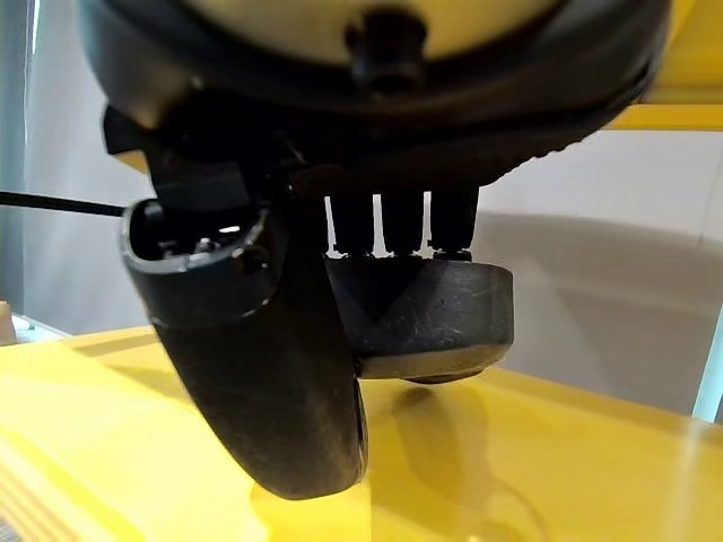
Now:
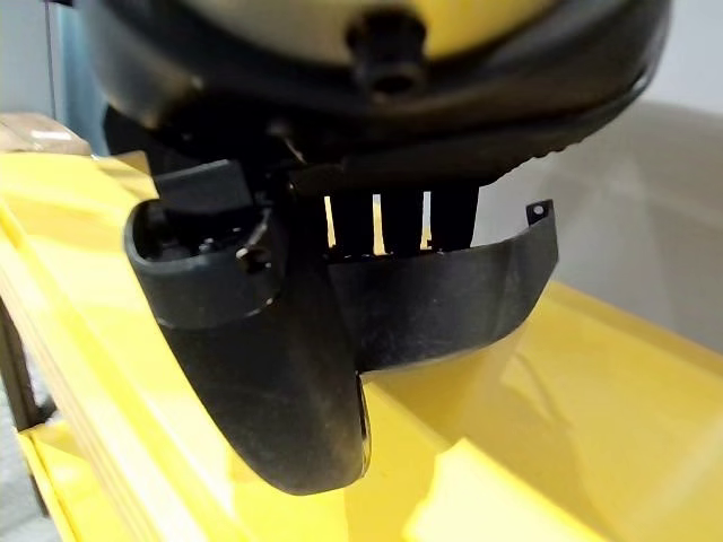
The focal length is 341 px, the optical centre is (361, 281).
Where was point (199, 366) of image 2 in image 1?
on the gripper
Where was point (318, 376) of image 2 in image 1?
on the gripper
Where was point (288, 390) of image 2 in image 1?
on the gripper
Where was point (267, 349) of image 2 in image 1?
on the gripper
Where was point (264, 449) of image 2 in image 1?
on the gripper
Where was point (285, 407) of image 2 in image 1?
on the gripper
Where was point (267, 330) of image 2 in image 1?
on the gripper
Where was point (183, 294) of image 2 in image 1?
on the gripper
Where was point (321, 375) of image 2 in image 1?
on the gripper
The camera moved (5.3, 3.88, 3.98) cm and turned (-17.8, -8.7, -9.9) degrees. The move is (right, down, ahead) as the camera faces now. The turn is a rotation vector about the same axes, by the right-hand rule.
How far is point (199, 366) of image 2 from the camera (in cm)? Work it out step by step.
Match in image 1: it moves with the camera, so can't triangulate
Depth: about 6.3 cm
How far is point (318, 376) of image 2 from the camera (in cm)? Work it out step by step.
Match in image 1: it moves with the camera, so can't triangulate
Depth: about 7.1 cm
